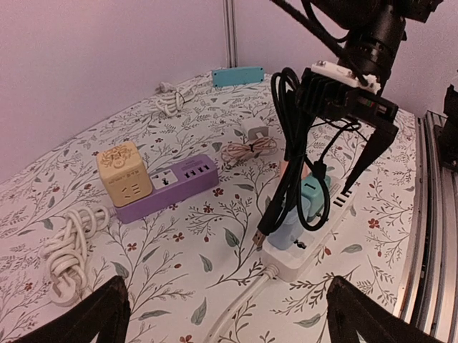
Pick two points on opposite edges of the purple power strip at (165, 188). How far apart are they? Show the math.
True size: about 5.3 cm
Opposite edges: (158, 171), (172, 204)
Size in pixels = sqrt((172 - 158)^2 + (204 - 171)^2) = 36 px
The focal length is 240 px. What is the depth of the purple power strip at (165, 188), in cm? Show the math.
Distance from the camera = focal length * true size / size in pixels = 240 * 5.3 / 36 = 35.3 cm
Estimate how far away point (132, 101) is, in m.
0.65
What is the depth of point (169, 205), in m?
0.34
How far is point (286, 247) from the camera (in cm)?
23.8
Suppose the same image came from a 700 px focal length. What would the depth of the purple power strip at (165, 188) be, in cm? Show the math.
Distance from the camera = focal length * true size / size in pixels = 700 * 5.3 / 36 = 103.1 cm
